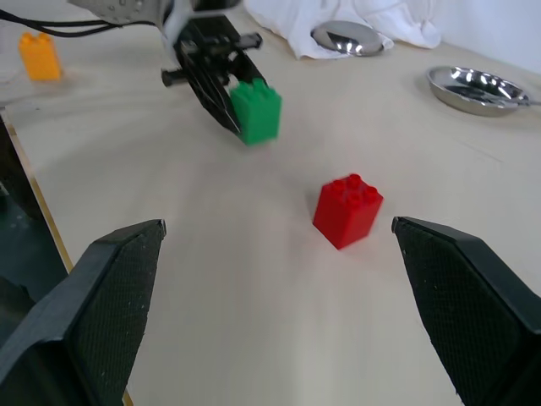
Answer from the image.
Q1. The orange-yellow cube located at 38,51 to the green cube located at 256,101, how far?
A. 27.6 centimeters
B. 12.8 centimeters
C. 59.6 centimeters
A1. A. 27.6 centimeters

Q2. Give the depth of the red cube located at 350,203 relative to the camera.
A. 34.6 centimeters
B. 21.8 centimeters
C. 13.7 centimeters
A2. B. 21.8 centimeters

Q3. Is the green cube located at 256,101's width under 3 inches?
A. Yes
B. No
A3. A. Yes

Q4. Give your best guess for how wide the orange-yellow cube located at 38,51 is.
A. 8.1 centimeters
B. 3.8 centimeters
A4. B. 3.8 centimeters

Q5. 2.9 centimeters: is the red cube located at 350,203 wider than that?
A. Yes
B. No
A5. A. Yes

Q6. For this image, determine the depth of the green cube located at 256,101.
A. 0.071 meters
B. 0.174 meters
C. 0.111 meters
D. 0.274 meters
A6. D. 0.274 meters

